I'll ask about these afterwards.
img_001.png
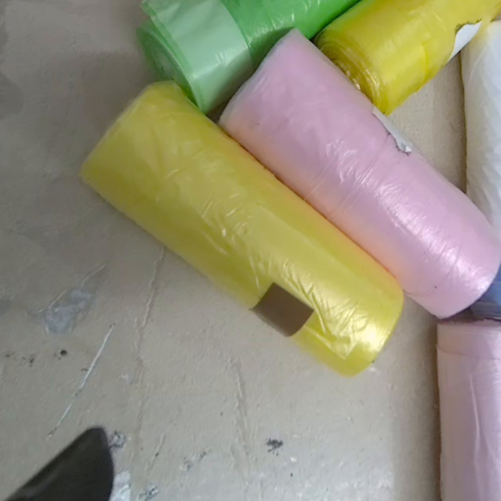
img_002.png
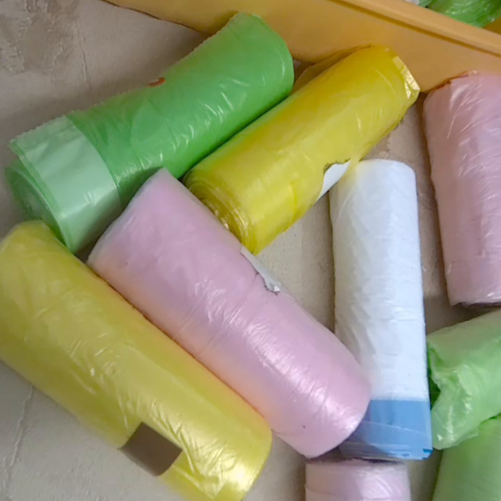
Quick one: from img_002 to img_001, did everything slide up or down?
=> up
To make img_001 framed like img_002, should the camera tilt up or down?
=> up
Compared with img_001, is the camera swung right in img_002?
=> yes
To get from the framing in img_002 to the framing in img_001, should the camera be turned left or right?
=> left
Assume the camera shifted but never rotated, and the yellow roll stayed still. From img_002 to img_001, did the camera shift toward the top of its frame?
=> no
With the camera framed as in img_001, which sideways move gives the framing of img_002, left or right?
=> right
